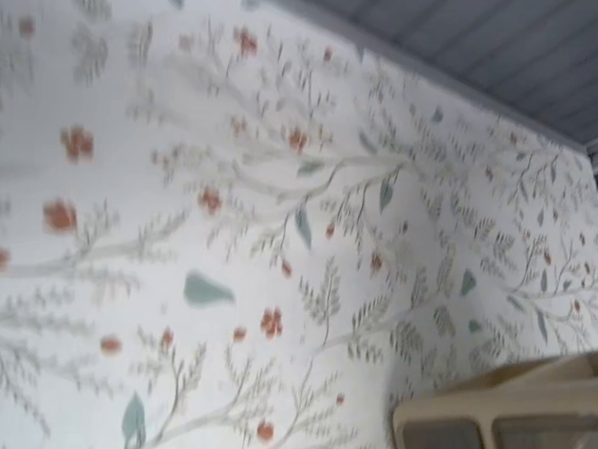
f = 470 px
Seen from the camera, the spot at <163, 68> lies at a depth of 12.4 in.
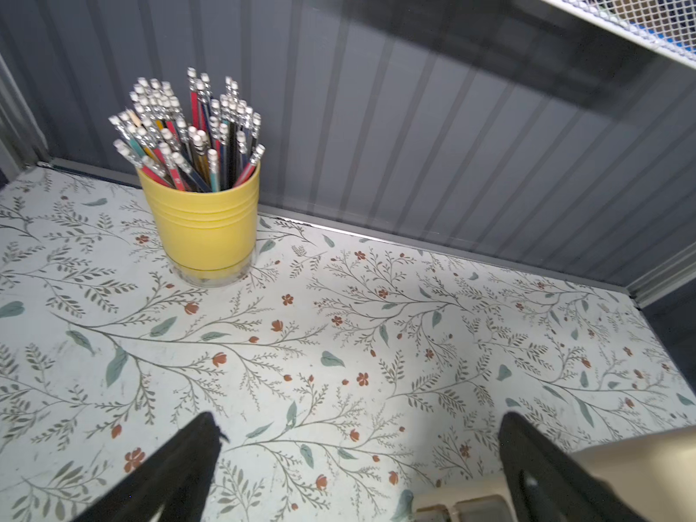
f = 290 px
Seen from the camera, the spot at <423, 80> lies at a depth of 14.4 in.
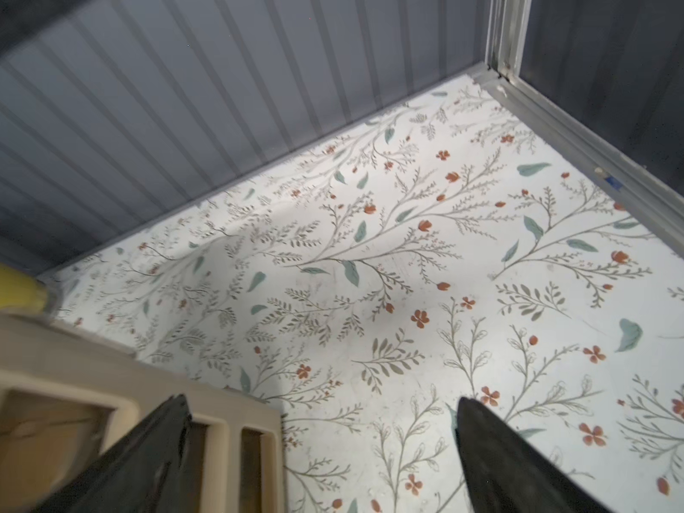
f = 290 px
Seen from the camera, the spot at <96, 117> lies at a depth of 15.8 in.
